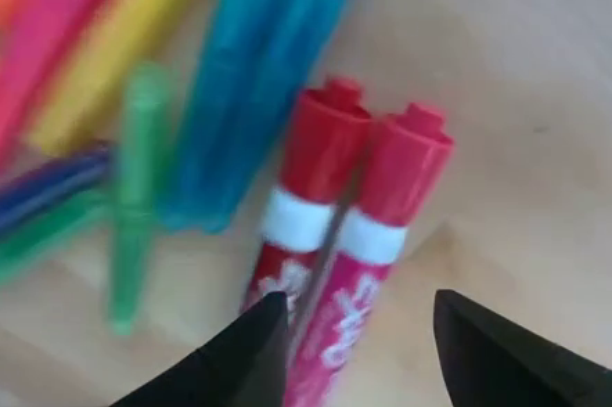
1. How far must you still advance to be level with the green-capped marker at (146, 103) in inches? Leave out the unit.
0.8
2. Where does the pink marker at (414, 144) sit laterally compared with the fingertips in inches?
right 0.4
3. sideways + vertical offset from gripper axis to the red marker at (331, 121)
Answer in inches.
left 0.4, up 1.8
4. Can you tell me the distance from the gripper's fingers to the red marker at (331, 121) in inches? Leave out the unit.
1.8
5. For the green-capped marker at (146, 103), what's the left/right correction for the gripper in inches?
left 2.2
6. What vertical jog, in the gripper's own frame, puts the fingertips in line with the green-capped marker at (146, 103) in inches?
up 1.9
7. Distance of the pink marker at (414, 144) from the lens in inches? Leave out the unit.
3.9
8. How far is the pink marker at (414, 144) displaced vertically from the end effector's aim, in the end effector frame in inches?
up 1.6
